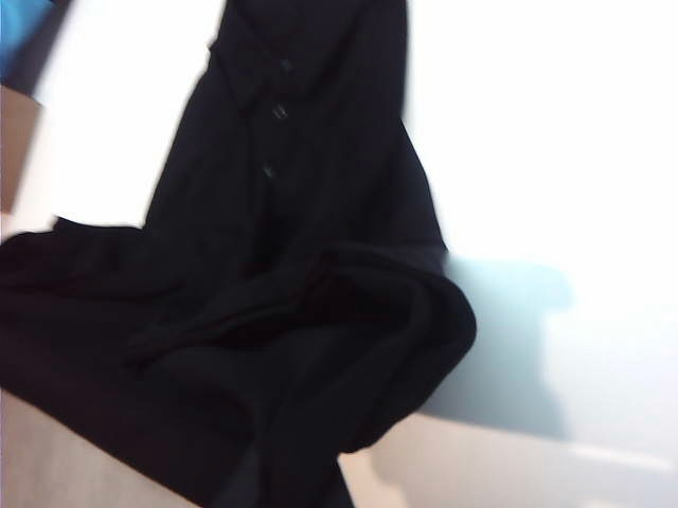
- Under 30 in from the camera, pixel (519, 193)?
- yes
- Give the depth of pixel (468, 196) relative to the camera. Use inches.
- I'd estimate 11 in.
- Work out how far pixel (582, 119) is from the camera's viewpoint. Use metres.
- 0.25 m.
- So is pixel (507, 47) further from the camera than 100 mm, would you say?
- yes
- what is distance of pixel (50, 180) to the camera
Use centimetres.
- It's roughly 66 cm from the lens.
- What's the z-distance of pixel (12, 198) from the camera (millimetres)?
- 730 mm.
